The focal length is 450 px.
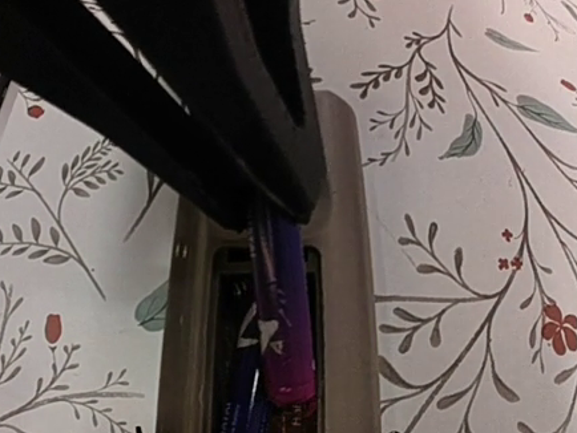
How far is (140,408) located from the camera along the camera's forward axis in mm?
103

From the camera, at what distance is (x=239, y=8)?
0.176 ft

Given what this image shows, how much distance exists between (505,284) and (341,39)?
11.4cm

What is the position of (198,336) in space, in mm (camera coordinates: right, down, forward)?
(-19, 25, 91)

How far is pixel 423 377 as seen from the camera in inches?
4.32

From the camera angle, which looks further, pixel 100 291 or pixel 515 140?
pixel 515 140

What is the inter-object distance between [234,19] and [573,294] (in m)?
0.128

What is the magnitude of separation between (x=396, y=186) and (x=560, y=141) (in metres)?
0.076

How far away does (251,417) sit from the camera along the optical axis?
0.084 m

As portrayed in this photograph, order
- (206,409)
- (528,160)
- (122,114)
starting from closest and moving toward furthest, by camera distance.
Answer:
1. (122,114)
2. (206,409)
3. (528,160)

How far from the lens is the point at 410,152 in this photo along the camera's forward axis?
14.6 cm

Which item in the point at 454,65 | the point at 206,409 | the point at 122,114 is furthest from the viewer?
the point at 454,65

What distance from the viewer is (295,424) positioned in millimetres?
86

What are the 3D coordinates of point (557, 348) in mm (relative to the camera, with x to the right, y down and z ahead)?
(80, 38, 114)

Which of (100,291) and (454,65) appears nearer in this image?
(100,291)

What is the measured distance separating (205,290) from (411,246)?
6.3 centimetres

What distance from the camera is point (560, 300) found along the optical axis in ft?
0.398

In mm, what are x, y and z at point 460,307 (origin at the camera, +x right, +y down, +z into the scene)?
(49, 25, 120)

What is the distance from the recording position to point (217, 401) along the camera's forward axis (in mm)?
87

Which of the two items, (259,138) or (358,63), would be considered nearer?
(259,138)

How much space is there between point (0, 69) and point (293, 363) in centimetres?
7.1

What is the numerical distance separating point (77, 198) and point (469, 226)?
123mm

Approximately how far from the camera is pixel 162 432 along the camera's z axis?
0.277ft
